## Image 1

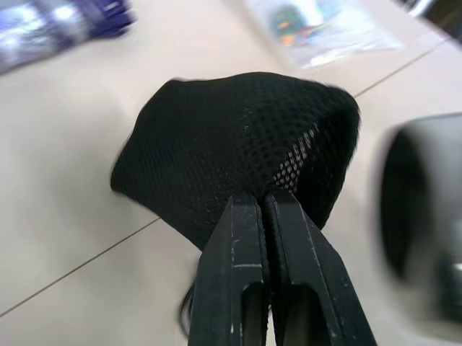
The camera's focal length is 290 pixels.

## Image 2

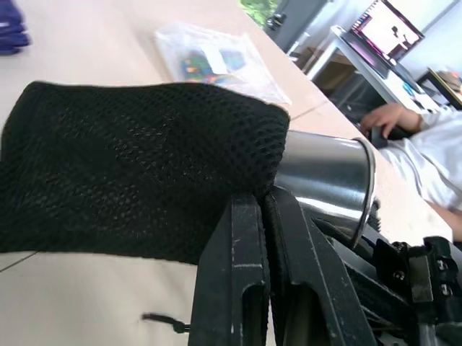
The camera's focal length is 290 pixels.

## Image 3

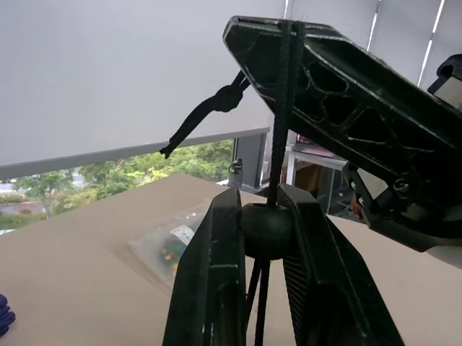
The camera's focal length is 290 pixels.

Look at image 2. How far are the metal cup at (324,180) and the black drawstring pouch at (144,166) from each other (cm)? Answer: About 7.0cm.
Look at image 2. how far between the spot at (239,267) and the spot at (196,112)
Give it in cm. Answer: Roughly 6.7cm.
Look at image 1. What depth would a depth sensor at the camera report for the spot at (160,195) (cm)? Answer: 14.1cm or so.
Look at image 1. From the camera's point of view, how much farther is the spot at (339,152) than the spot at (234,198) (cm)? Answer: 3.3cm.
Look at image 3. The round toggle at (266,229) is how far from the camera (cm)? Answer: The depth is 7.5cm.
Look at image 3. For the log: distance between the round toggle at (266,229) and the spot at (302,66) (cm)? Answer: Estimated: 4.2cm.
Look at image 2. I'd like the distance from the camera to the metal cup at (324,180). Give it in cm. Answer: Close to 11.3cm.
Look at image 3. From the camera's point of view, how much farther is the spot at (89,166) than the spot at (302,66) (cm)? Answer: Around 65.6cm deeper.
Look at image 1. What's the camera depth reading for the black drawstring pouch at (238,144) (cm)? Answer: 11.0cm from the camera.
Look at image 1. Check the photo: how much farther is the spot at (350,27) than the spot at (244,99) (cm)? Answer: Depth difference is 31.0cm.
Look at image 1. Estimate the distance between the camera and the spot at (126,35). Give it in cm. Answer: Depth: 29.4cm.
